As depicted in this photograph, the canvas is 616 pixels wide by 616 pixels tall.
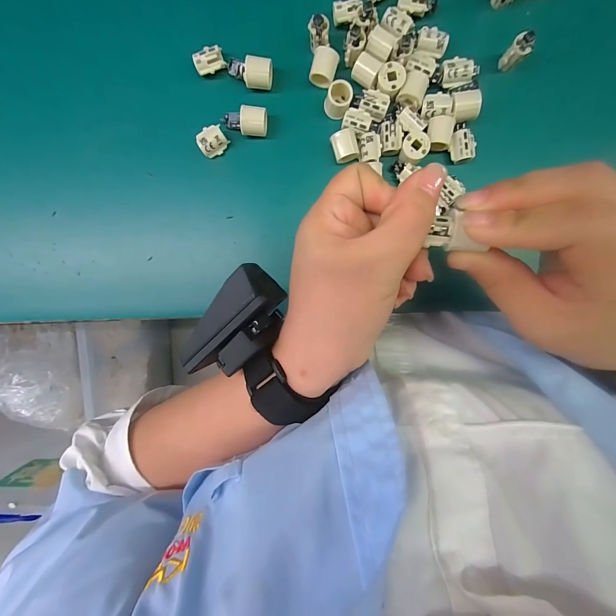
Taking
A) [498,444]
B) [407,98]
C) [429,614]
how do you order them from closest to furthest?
[429,614] < [498,444] < [407,98]

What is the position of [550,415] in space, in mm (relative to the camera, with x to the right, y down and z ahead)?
(127, 56, 159)

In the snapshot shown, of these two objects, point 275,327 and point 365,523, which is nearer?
point 365,523

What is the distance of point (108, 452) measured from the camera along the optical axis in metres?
0.221

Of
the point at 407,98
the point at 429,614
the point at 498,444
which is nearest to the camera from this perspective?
the point at 429,614

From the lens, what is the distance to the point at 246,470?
15.7 cm

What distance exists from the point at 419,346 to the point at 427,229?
145mm

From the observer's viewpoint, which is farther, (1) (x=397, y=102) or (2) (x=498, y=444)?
(1) (x=397, y=102)

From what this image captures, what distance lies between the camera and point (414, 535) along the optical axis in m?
0.125

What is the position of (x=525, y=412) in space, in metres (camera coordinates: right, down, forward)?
(0.116, 0.056, 0.163)

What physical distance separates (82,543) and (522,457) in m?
0.225

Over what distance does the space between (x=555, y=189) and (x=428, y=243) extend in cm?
5.1

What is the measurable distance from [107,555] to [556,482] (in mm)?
215

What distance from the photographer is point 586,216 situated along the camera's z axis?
0.114 meters

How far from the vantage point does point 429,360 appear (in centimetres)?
25.1

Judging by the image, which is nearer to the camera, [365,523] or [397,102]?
[365,523]

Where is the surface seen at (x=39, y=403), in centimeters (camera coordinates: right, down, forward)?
(-61.8, 22.0, 70.4)

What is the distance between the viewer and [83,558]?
0.154 meters

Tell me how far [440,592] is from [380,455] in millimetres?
51

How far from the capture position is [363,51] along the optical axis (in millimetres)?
227

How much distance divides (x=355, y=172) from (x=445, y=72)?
153 millimetres

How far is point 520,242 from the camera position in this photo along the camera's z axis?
0.128 m

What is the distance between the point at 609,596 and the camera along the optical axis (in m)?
0.107
